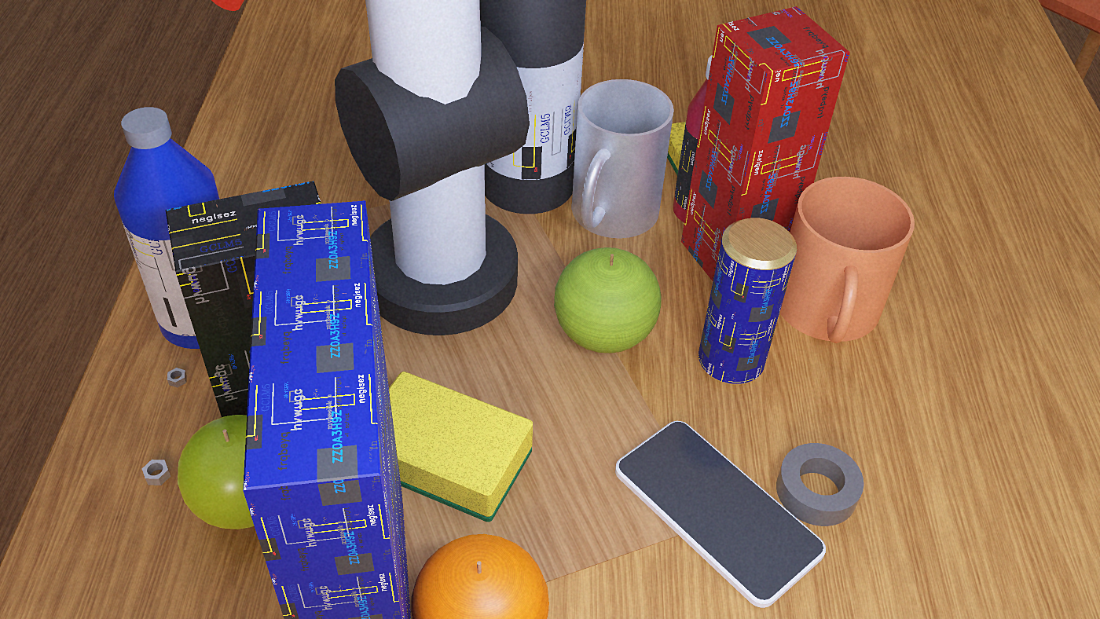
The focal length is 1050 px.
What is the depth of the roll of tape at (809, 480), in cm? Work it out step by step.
Actual size ~ 5.7 cm
Edges: (780, 468), (858, 501)
Size in pixels = sqrt((858 - 780)**2 + (501 - 468)**2) = 85 px
Depth = focal length * actual size / size in pixels = 1050 * 5.7 / 85 = 70.4 cm
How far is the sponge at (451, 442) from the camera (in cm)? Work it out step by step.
Actual size ~ 7.6 cm
Edges: (430, 497), (469, 397)
Size in pixels = sqrt((469 - 430)**2 + (497 - 397)**2) = 107 px
Depth = focal length * actual size / size in pixels = 1050 * 7.6 / 107 = 74.6 cm
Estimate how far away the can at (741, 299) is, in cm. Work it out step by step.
Actual size ~ 5.1 cm
Edges: (711, 292), (780, 309)
Size in pixels = sqrt((780 - 711)**2 + (309 - 292)**2) = 71 px
Depth = focal length * actual size / size in pixels = 1050 * 5.1 / 71 = 75.4 cm
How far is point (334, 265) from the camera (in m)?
0.51
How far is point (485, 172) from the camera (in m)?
0.95
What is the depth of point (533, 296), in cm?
88.3
